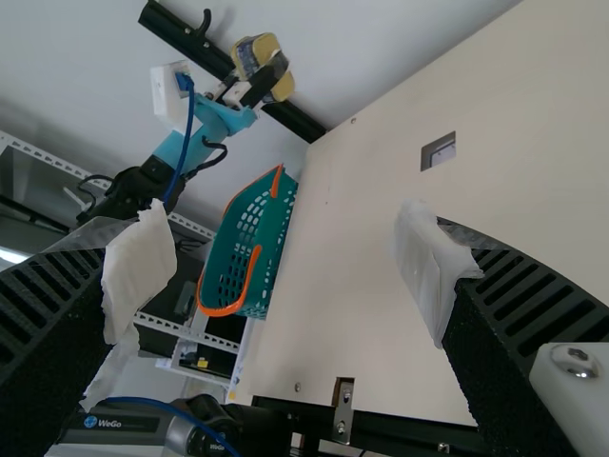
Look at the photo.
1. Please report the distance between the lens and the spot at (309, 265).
72.3 cm
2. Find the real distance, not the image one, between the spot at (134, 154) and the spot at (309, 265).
86.4 cm
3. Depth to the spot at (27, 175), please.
125.6 cm
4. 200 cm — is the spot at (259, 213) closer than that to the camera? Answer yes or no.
Yes
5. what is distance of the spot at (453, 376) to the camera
40.3 cm
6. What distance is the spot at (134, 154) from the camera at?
126.7 cm
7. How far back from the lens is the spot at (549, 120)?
44.2 cm
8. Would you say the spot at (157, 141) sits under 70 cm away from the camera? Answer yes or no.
No
